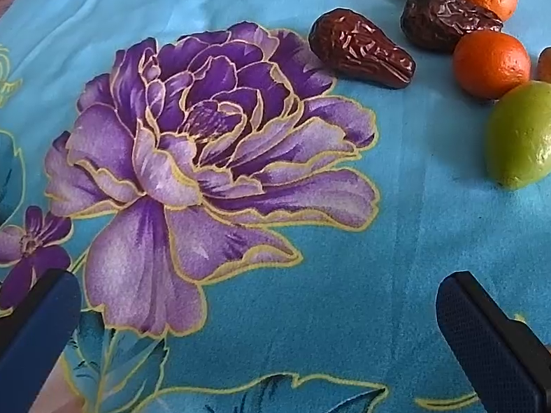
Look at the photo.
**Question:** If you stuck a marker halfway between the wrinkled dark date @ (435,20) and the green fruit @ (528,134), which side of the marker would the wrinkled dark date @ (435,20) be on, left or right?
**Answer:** Left.

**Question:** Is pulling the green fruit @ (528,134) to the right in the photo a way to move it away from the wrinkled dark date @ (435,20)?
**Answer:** Yes.

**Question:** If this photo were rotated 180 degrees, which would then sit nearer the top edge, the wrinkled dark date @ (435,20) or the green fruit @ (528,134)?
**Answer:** The green fruit.

